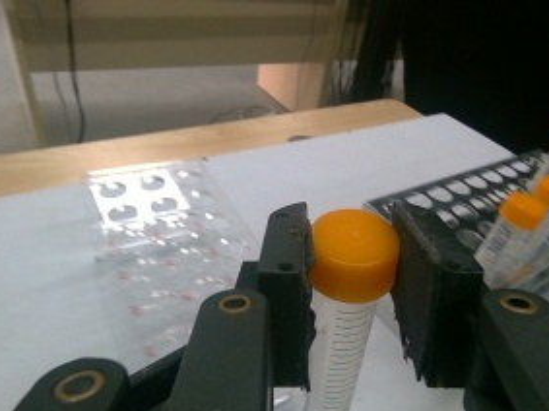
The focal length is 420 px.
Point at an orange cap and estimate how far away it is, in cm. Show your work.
Location: (354, 251)
Edges: (315, 255), (399, 258)
Size in the image = √((399 - 315)² + (258 - 255)²) = 84 px
Real size ≈ 1.9 cm
Distance from the camera = focal length × real size / size in the image = 420 × 1.9 / 84 = 9.5 cm
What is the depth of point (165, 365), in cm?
6.7
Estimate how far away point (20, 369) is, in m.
0.23
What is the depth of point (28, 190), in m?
0.38
